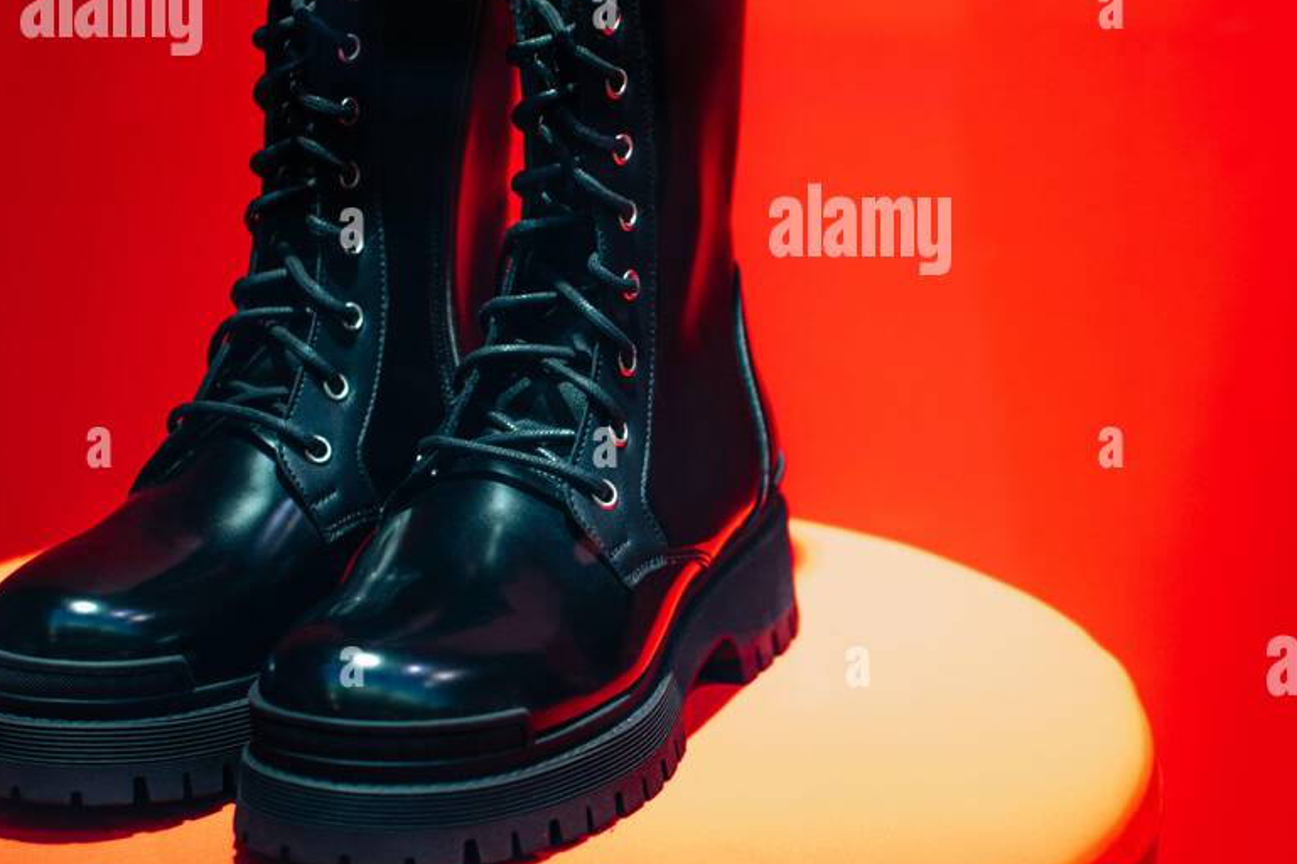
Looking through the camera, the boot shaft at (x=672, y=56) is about 0.67 metres away.
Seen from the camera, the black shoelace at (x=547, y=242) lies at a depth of 0.67 metres.
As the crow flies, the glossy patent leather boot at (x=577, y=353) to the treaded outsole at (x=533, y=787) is 0.13 metres.
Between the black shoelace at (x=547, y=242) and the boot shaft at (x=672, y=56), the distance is 0.07 metres.
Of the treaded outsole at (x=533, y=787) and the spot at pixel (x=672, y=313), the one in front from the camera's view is the treaded outsole at (x=533, y=787).
